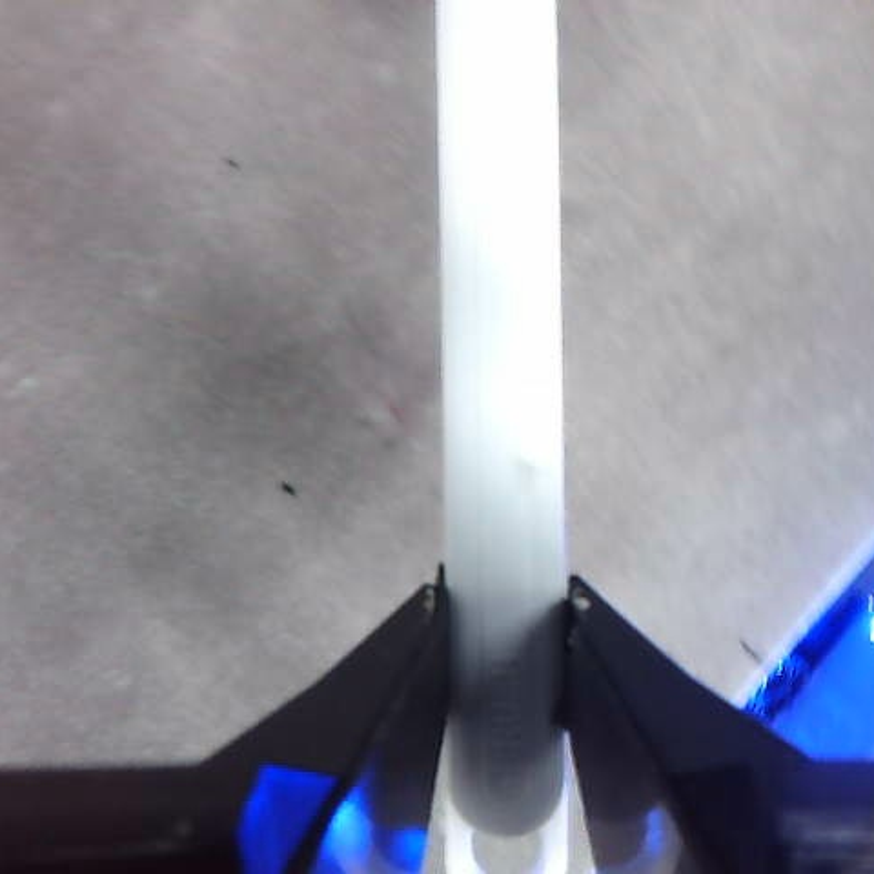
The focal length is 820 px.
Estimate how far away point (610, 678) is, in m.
0.096
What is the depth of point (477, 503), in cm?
11.6
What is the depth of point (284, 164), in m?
0.297
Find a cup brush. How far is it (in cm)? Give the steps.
Pixel: (501, 365)
Edges: (443, 437), (562, 436)
Apparent size = √((562 - 443)² + (437 - 436)²) = 119 px
Actual size ≈ 1.7 cm
Distance from the camera = focal length · actual size / apparent size = 820 · 1.7 / 119 = 11.7 cm
